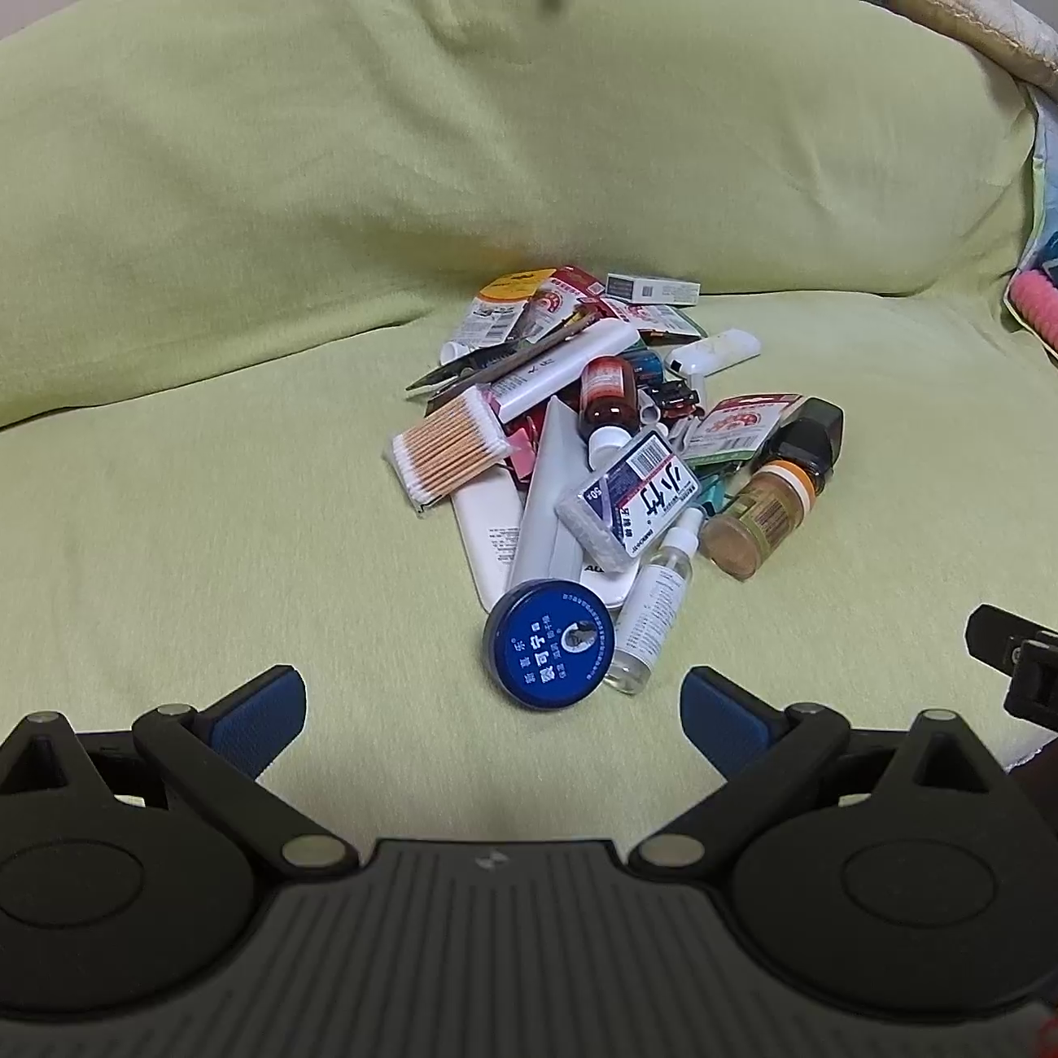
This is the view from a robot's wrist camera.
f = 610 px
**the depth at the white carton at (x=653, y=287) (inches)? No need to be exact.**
23 inches

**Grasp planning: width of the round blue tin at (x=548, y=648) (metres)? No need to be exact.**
0.07 metres

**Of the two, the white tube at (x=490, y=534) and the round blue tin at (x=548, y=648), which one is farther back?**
the white tube

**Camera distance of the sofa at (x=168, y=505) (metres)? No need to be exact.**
0.43 metres

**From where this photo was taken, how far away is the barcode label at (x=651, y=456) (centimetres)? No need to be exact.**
37 centimetres

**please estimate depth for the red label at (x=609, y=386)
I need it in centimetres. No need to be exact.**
43 centimetres

